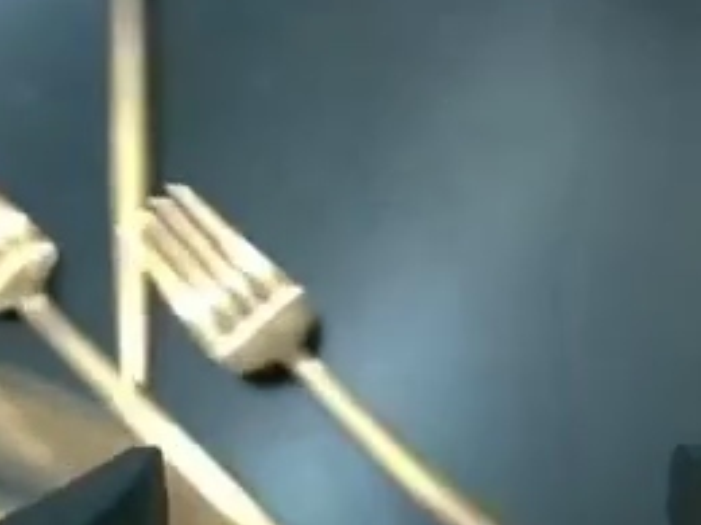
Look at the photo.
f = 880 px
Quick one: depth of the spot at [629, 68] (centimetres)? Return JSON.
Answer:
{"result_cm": 25.4}
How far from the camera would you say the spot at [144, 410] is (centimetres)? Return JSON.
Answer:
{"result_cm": 22.5}
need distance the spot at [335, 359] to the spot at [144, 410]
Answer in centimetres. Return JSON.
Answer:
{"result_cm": 5.2}
